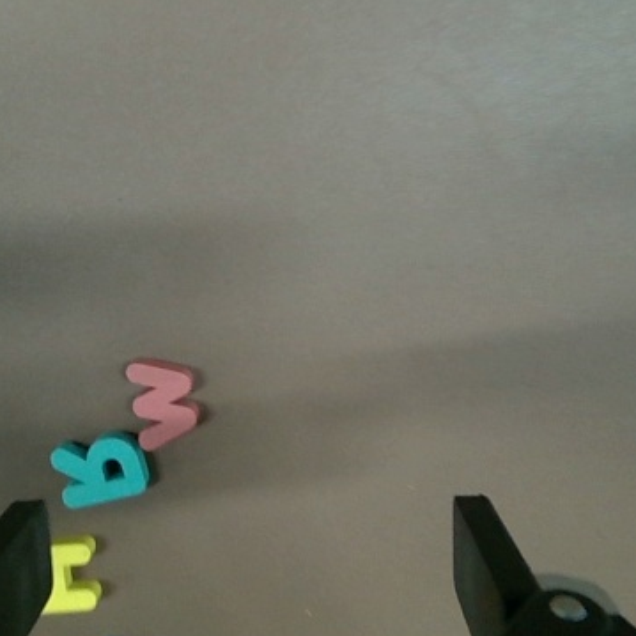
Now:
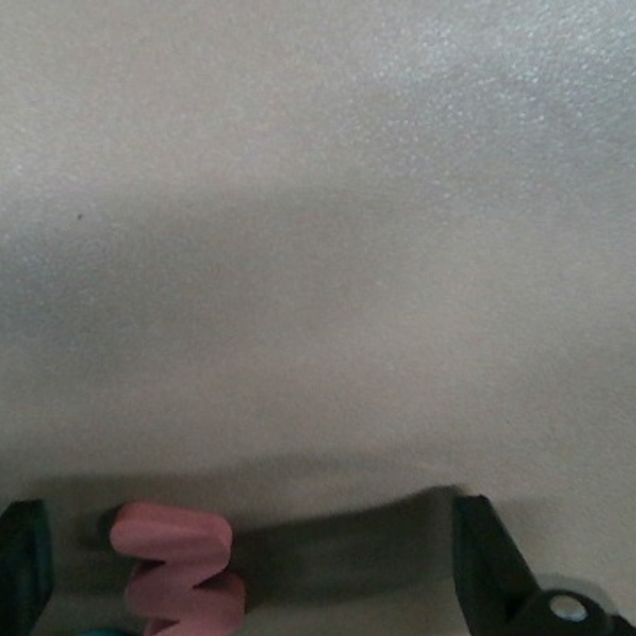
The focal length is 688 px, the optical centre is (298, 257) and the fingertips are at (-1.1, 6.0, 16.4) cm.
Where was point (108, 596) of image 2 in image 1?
[122, 410]
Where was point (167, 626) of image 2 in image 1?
[155, 424]
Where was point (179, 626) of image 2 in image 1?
[162, 424]
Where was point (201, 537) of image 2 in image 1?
[175, 377]
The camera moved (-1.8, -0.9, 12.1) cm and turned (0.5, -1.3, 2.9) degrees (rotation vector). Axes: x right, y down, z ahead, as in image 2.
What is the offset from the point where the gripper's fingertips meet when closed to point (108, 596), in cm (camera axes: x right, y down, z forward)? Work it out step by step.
Match in image 1: (122, 410)
Lens distortion: small
Corrected for the turn = (122, 410) rotated by (-0.5, 1.3, -2.9) degrees = (146, 424)
Disparity in y = 424 - 596 = -172 px
Pixels from centre = 424 - 257 = 167 px
Depth = (focal length × move down - pixels from centre × move ahead) / disparity = (688 × (-0.9) - 167 × 12.1) / (-172) = (-619.2 - 2020.7) / (-172) = -2639.9 / (-172) = 15.3 cm
Right of the camera = (x - centre x) × depth / focal length = (108 - 298) × 15.3 / 688 = -4.2 cm
Down from the camera = (y - centre y) × depth / focal length = (596 - 257) × 15.3 / 688 = 7.5 cm
From the fingertips = (right, down, depth) - fingertips = (-4.2, 7.5, 15.3) - (-1.1, 6.0, 16.4) = (-3.1, 1.5, -1.1) cm
Would closing now pinch that exact spot? maybe
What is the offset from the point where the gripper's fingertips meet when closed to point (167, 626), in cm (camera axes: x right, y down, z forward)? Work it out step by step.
Match in image 1: (155, 424)
Lens distortion: small
Corrected for the turn = (155, 424) rotated by (-0.5, 1.3, -2.9) degrees = (180, 436)
Disparity in y = 436 - 626 = -190 px
Pixels from centre = 436 - 257 = 179 px
Depth = (focal length × move down - pixels from centre × move ahead) / disparity = (688 × (-0.9) - 179 × 12.1) / (-190) = (-619.2 - 2165.9) / (-190) = -2785.1 / (-190) = 14.7 cm
Right of the camera = (x - centre x) × depth / focal length = (167 - 298) × 14.7 / 688 = -2.8 cm
Down from the camera = (y - centre y) × depth / focal length = (626 - 257) × 14.7 / 688 = 7.9 cm
From the fingertips = (right, down, depth) - fingertips = (-2.8, 7.9, 14.7) - (-1.1, 6.0, 16.4) = (-1.7, 1.9, -1.7) cm
Would closing now pinch that exact spot? maybe
